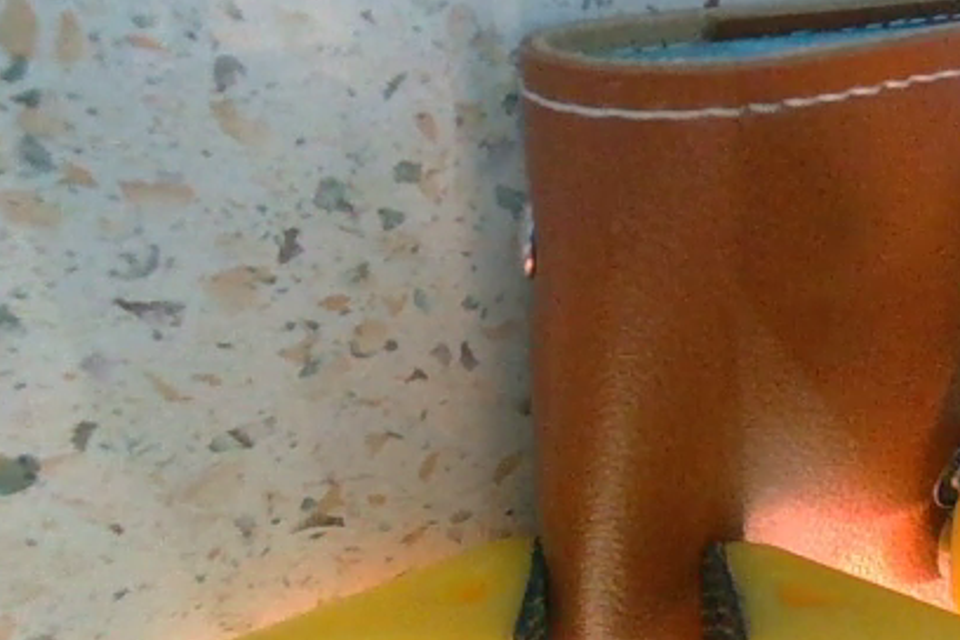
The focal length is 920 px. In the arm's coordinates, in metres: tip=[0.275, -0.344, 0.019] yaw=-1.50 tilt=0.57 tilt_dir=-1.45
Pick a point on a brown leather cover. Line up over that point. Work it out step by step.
Brown leather cover: at (831, 264)
Spot straight below the gripper: (631, 589)
Gap right in the picture: about 0.012 m
Gap up in the picture: about 0.038 m
Picture right, in the arm's axes = (cos(yaw), sin(yaw)) = (cos(-1.50), sin(-1.50)) = (0.071, -0.997)
Picture up, in the arm's axes = (-sin(yaw), cos(yaw)) = (0.997, 0.071)
Move = gap right * picture right + gap up * picture up = 0.012 * (0.071, -0.997) + 0.038 * (0.997, 0.071) = (0.039, -0.009) m
New position = tip + move = (0.275, -0.344) + (0.039, -0.009) = (0.314, -0.353) m
Length of the move = sqrt(0.039^2 + (-0.009)^2) = 0.040 m
Lined up before moving (within 0.02 m)? 0.040 >= 0.02, so no
